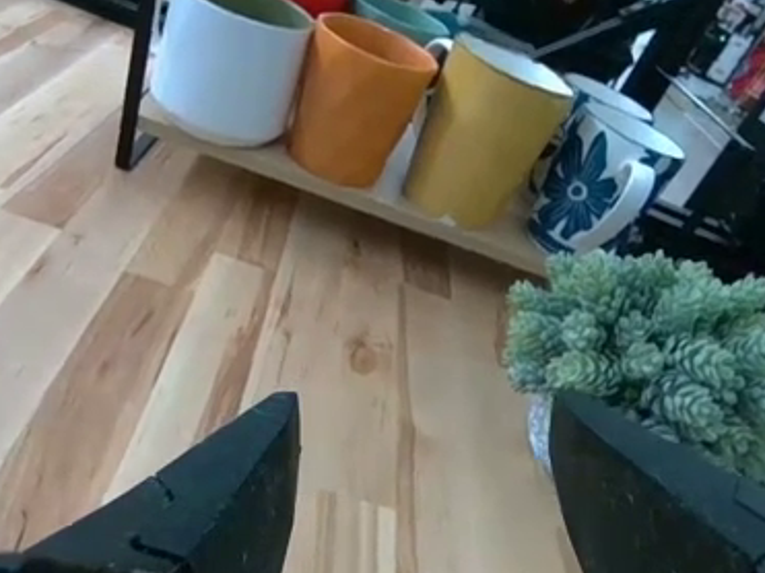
> Sideways distance, fingertips to the yellow mug at pixel 500,104, in cm?
7.3 cm to the right.
> Give the straight-line distance between the wooden board at pixel 500,242 and the tool tip. (Unit: cm)
42.2 cm.
> Left or right: where is the orange mug at pixel 366,75 relative to the jaws?
Left.
> Would moving the gripper 50 cm in its pointing direction leave it still before the yellow mug at pixel 500,104? Yes or no?
No.
